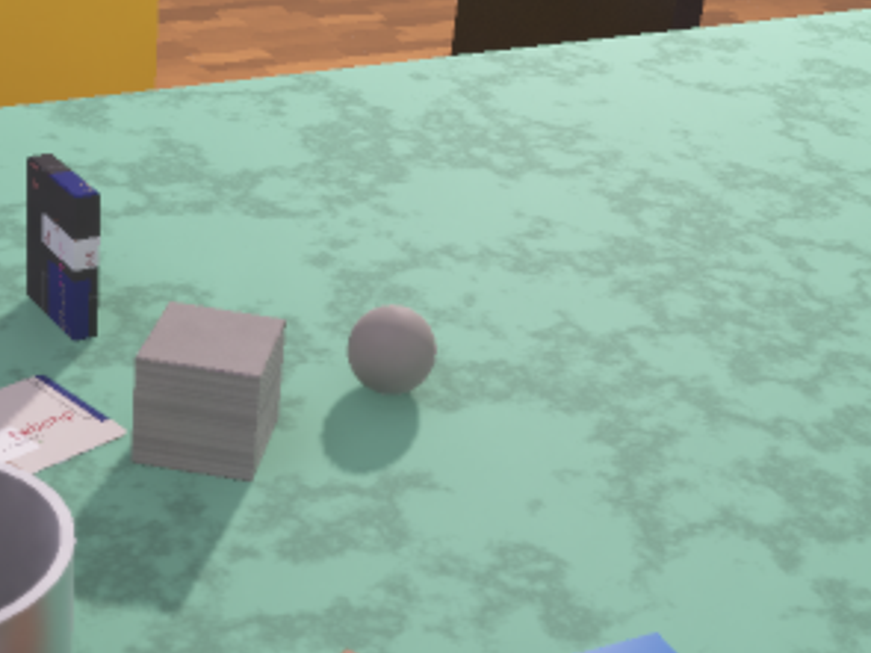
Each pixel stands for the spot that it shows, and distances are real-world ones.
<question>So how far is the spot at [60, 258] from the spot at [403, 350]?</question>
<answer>14.5 cm.</answer>
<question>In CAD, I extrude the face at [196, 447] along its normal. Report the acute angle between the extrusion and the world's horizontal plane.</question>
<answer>0°.</answer>
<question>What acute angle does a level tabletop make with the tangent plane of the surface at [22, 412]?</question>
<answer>0°.</answer>
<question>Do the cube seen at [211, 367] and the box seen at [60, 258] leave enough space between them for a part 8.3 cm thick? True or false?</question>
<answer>False.</answer>
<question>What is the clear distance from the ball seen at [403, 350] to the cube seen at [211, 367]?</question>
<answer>3.4 cm.</answer>
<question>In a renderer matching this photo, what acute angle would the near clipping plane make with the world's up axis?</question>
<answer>28°.</answer>
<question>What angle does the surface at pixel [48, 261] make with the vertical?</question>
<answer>0°.</answer>
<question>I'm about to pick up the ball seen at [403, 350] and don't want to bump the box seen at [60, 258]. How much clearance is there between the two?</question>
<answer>10.4 cm.</answer>
